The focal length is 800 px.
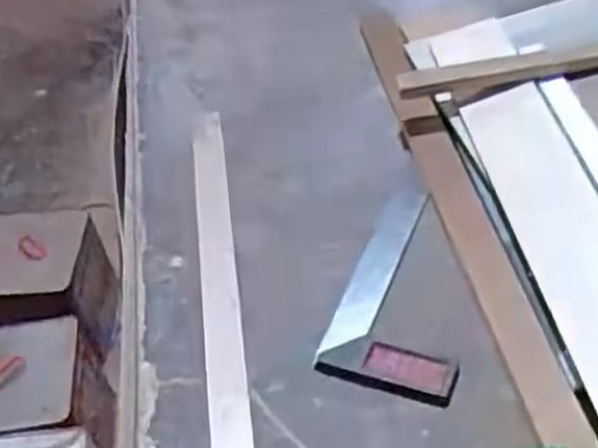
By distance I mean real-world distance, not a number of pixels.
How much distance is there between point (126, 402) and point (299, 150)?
1.420ft

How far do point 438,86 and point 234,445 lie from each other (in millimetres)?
457

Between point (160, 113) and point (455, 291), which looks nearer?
point (455, 291)

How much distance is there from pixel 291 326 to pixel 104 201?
1.557 meters

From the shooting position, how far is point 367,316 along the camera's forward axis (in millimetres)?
766

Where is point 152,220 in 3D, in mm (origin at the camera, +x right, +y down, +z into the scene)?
(-164, -3, 899)

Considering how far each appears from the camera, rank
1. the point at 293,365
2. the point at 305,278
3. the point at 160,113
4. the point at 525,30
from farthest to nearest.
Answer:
the point at 160,113 → the point at 525,30 → the point at 305,278 → the point at 293,365

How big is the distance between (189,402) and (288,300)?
0.151 m

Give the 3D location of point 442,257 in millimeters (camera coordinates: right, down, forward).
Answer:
(141, 33, 789)

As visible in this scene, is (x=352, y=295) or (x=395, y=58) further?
(x=395, y=58)

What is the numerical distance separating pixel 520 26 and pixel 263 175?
0.405 meters

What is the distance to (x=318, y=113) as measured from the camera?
1.060 metres

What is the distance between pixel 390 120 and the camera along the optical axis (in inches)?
38.89

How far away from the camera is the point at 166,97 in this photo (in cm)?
117.5

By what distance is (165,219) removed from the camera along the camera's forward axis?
0.888m

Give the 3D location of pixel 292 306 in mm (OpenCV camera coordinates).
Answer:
(-7, 83, 806)

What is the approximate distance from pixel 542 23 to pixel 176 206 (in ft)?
1.708

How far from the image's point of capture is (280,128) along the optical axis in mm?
1091

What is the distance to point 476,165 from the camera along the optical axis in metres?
0.929

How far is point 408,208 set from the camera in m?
0.847

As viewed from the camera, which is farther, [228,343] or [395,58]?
[395,58]

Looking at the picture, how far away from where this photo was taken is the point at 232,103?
1149 millimetres

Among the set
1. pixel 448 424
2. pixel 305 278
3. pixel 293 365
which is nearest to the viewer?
pixel 448 424
